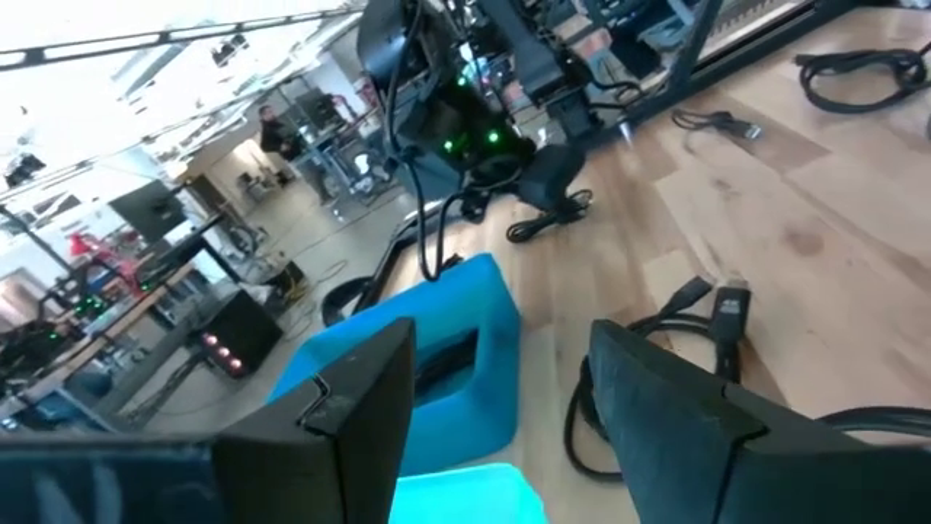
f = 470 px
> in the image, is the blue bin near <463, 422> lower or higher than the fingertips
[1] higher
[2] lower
[2] lower
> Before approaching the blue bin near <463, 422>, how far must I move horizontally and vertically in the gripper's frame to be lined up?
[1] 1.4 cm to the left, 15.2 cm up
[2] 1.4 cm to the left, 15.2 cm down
[2] 1.4 cm to the left, 15.2 cm down
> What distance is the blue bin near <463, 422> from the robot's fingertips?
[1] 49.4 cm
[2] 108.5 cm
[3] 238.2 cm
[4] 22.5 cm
[4] 22.5 cm
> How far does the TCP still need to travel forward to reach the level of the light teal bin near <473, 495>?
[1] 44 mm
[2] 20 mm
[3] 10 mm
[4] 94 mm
[4] 94 mm
